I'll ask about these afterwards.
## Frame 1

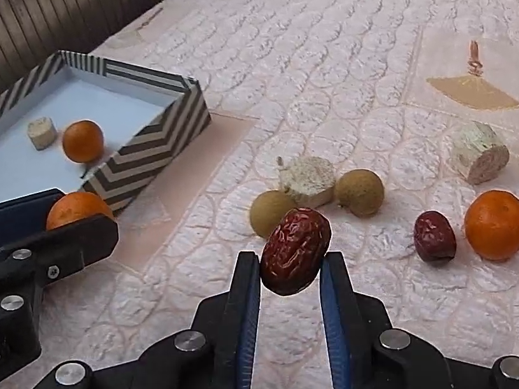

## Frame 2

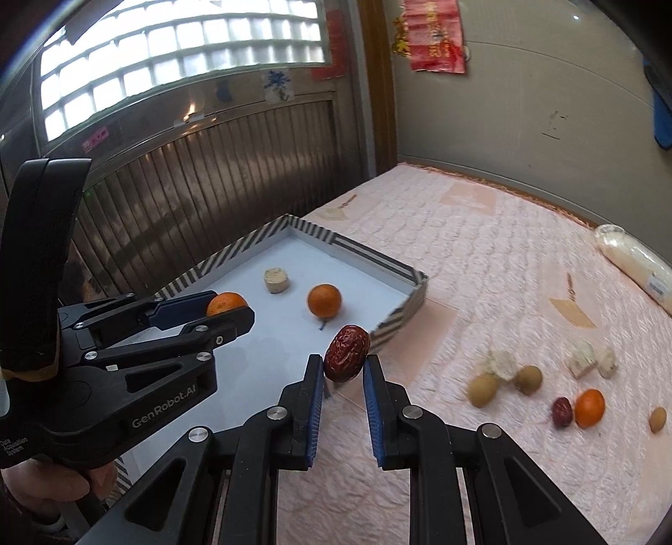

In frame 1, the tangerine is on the right.
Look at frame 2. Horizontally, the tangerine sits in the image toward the left.
